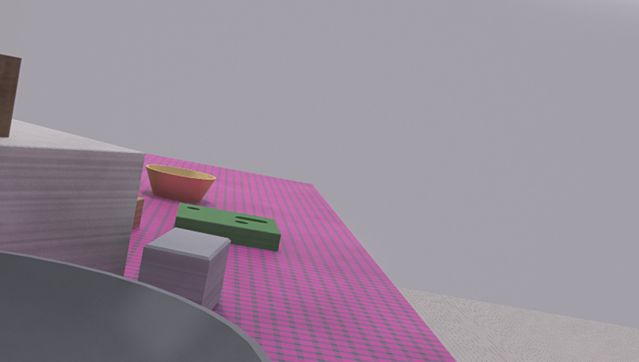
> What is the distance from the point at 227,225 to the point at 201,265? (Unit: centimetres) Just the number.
21.9
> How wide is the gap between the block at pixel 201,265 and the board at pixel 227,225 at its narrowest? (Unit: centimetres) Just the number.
15.7
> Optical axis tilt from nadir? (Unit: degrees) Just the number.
85
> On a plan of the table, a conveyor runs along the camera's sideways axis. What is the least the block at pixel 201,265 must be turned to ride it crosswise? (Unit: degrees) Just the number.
2
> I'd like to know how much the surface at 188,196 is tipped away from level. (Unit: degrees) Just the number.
65
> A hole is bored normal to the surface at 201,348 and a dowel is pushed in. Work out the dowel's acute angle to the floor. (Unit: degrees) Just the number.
34
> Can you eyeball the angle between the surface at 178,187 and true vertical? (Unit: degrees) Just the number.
24
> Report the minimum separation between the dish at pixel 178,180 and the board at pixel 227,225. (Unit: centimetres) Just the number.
8.2
